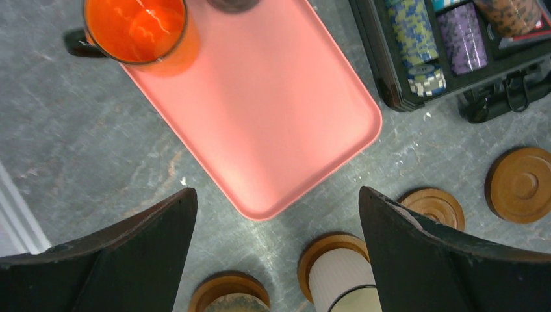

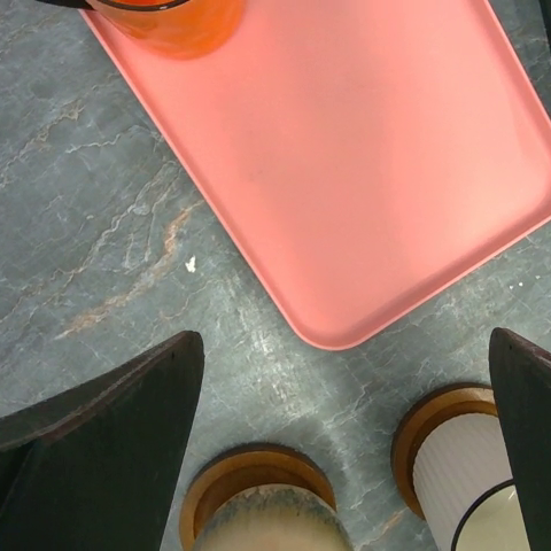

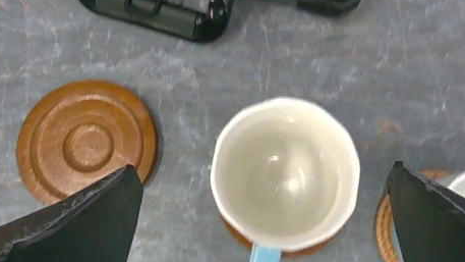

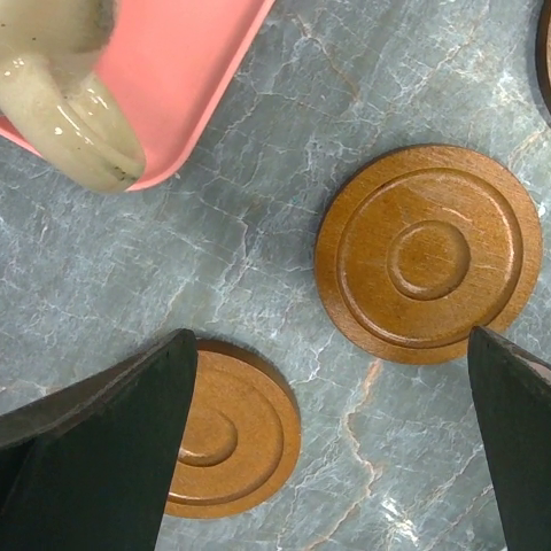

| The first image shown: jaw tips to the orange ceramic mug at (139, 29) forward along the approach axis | 23.8 centimeters |
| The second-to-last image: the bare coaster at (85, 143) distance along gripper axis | 13.0 centimeters |
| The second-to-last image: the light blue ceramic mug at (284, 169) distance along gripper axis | 11.0 centimeters |
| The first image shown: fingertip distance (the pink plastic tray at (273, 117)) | 21.6 centimeters |
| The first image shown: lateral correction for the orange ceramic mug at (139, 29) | 15.8 centimeters left |
